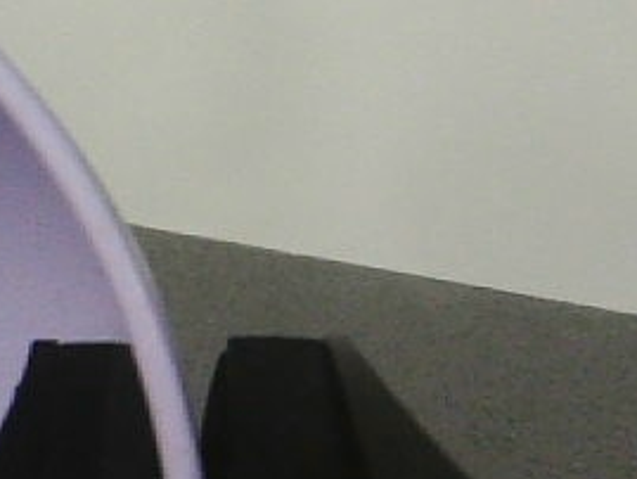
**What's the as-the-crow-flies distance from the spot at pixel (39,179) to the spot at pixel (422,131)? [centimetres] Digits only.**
59.6

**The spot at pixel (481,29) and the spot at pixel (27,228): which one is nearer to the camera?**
spot at pixel (27,228)

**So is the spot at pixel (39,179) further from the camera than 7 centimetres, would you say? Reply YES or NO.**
YES

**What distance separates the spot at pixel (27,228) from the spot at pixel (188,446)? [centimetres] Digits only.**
5.3

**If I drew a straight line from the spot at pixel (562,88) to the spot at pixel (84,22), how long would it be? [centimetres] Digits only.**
29.9

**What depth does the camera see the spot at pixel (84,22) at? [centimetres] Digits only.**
74.1

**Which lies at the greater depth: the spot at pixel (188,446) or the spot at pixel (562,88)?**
spot at pixel (562,88)

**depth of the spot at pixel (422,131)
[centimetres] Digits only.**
71.9

